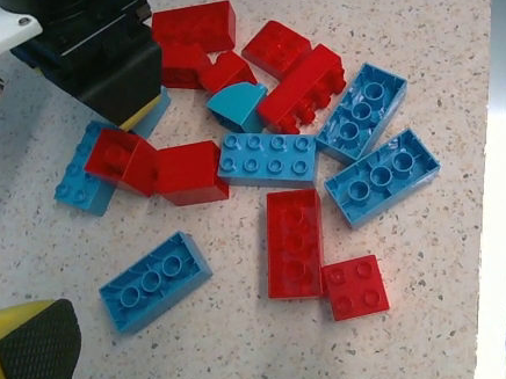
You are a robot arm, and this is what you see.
(1) Which way do you shift the gripper sideways to narrow the gap between it and the light blue brick @ (254, 159)?
Solution: left
(2) Looking at this image, would you say the blue lego @ (174, 269) sits to the right of the gripper? Return a boolean.
Solution: false
(3) Which direction on screen, down or up, brings the blue lego @ (174, 269) to the light blue brick @ (254, 159)?
Solution: up
